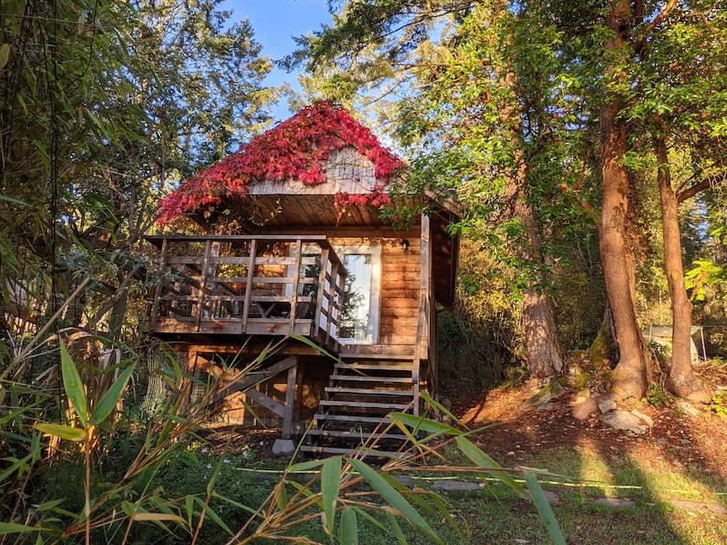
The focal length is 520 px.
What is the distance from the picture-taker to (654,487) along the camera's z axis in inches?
212

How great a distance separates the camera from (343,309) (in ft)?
31.9

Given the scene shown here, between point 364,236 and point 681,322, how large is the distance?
5456 millimetres

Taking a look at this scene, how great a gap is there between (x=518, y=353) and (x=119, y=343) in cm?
1473

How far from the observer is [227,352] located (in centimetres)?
833

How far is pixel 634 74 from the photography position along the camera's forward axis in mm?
6708

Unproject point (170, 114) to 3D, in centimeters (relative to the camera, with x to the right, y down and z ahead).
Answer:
(-216, -179, 586)

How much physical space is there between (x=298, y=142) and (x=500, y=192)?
3346mm

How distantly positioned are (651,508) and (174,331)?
605cm

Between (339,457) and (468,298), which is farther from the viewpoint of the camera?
(468,298)

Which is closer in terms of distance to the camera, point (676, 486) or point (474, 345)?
point (676, 486)

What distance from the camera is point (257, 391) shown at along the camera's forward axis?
26.4 feet

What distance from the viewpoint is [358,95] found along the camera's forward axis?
14087 millimetres

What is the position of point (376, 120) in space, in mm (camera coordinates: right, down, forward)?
(406, -4767, 15921)

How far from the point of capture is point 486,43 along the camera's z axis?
7625 millimetres

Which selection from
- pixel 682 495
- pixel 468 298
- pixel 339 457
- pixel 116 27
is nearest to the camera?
pixel 339 457

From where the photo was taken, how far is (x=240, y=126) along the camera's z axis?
16.6 m

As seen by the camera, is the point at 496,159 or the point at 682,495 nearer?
the point at 682,495

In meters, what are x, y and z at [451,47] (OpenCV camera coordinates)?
(2.21, -5.65, 12.55)

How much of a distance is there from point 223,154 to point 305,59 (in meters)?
3.73

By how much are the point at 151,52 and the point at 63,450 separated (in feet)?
13.4

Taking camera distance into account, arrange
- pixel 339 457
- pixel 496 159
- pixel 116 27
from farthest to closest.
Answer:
pixel 496 159
pixel 116 27
pixel 339 457

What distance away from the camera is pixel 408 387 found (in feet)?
30.9
